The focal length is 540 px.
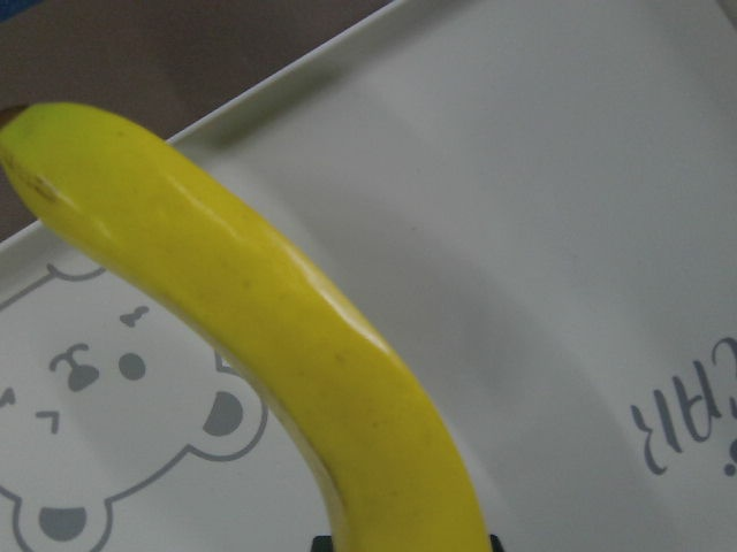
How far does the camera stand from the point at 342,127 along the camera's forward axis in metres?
0.208

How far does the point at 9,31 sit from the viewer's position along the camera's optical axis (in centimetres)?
20.1

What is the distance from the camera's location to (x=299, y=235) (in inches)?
8.06

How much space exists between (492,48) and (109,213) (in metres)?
0.163

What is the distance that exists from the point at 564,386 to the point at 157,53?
0.204 metres

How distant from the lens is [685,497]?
212mm

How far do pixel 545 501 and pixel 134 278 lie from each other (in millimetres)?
172

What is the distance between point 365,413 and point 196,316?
0.043 meters

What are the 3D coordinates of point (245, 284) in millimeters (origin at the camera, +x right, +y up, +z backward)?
(-27, -1, -117)

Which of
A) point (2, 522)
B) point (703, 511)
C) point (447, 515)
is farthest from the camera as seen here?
point (703, 511)

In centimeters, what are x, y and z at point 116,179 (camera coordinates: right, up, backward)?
(-5.6, 2.2, -11.9)

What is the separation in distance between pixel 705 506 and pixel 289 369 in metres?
0.194

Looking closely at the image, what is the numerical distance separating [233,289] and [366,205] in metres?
0.100

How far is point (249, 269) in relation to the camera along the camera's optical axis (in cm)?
11.8

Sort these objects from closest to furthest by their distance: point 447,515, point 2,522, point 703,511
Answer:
point 447,515 < point 2,522 < point 703,511

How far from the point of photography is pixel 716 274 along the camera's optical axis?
21.7 centimetres

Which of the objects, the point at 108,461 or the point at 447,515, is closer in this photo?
the point at 447,515

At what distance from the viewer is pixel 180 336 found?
0.653ft

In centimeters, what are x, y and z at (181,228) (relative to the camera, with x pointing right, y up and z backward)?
(-4.1, 1.1, -11.8)

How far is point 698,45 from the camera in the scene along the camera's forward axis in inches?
8.65

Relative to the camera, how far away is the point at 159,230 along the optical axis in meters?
0.118

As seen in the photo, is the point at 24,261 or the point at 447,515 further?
the point at 24,261
